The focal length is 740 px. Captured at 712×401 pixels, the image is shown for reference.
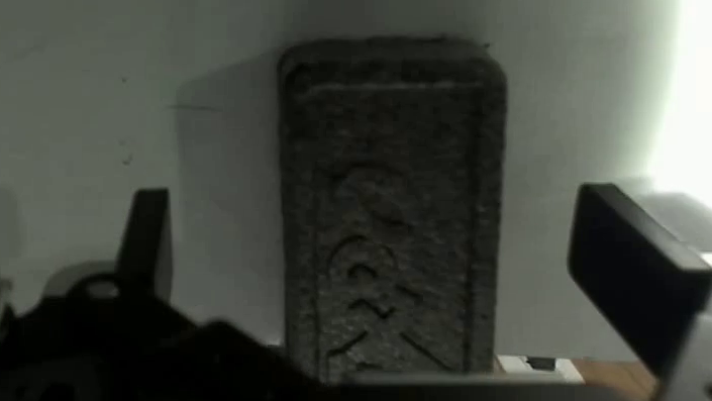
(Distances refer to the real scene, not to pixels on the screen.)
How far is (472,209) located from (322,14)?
0.201 feet

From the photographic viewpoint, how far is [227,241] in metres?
0.205

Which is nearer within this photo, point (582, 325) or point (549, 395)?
point (549, 395)

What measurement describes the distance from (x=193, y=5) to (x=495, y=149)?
0.083 m

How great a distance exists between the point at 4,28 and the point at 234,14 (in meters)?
0.062

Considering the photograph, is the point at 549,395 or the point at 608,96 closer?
the point at 549,395

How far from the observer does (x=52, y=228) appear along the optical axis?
0.201 metres

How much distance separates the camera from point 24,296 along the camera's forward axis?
0.680 feet

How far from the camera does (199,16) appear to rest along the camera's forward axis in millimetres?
185

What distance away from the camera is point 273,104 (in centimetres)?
19.4

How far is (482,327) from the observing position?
0.612 feet

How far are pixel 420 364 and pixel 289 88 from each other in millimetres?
75

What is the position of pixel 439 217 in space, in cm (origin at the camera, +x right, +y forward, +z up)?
(1.9, 17.7, -0.4)

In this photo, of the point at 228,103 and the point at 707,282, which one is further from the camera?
the point at 228,103

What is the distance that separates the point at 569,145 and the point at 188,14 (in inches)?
4.12

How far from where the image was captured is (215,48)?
0.618 feet

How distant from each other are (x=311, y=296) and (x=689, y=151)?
10.4 cm

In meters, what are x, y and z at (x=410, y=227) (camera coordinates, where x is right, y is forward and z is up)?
(0.012, 0.177, -0.006)

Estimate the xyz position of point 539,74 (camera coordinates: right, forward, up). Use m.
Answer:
(0.046, 0.196, 0.032)

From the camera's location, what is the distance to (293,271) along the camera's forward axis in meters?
0.180

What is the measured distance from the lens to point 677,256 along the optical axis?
0.461ft
